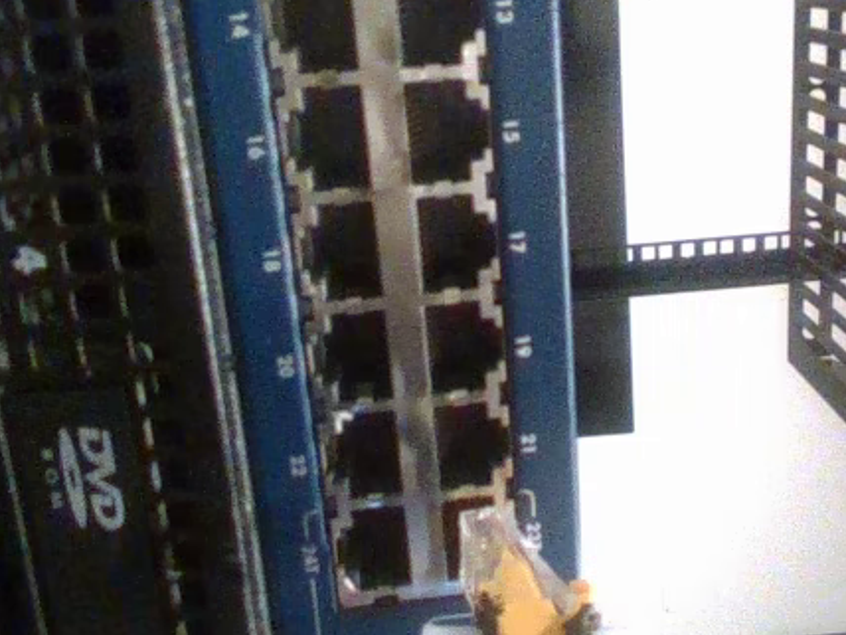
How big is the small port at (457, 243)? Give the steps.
Actual size ≈ 1.2 cm
Edge pixels: (454, 198), (461, 287)
Size in pixels = √((461 - 454)² + (287 - 198)²) = 89 px
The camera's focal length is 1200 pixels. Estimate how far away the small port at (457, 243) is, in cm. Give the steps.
Depth = focal length × actual size / size in pixels = 1200 × 1.2 / 89 = 16.2 cm
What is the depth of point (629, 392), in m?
2.909
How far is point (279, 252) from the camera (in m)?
0.152
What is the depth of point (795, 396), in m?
2.958
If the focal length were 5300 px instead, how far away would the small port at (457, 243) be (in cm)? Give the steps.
Depth = focal length × actual size / size in pixels = 5300 × 1.2 / 89 = 71.5 cm
